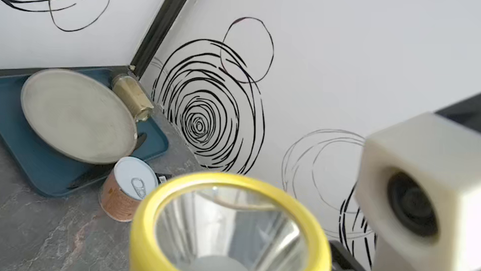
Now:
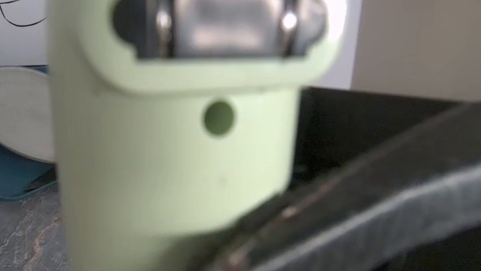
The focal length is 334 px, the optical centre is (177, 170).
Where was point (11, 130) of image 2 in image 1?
[57, 130]
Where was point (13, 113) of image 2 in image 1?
[59, 114]
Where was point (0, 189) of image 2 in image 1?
[46, 186]
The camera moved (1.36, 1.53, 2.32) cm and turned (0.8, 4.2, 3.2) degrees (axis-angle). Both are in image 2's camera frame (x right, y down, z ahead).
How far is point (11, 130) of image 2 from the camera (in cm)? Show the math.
Same point in image 1: (57, 130)
Lens distortion: small
With the camera's turn undone = (57, 130) rotated by (-0.8, -4.2, -3.2) degrees = (27, 141)
Shift in x = 27 - 11 = 16 px
Pixels from centre = 27 - 177 = -150 px
Depth = (focal length * move right - pixels from centre * move ahead) / shift = (334 * 1.36 - (-150) * 2.32) / 16 = (454.24 - (-348)) / 16 = 802.24 / 16 = 50.1 cm
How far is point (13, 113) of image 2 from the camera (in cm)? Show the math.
Same point in image 1: (59, 114)
Lens distortion: small
With the camera's turn undone = (59, 114) rotated by (-0.8, -4.2, -3.2) degrees = (28, 125)
Shift in x = 28 - 13 = 15 px
Pixels from centre = 28 - 177 = -149 px
Depth = (focal length * move right - pixels from centre * move ahead) / shift = (334 * 1.36 - (-149) * 2.32) / 15 = (454.24 - (-345.68)) / 15 = 799.92 / 15 = 53.3 cm
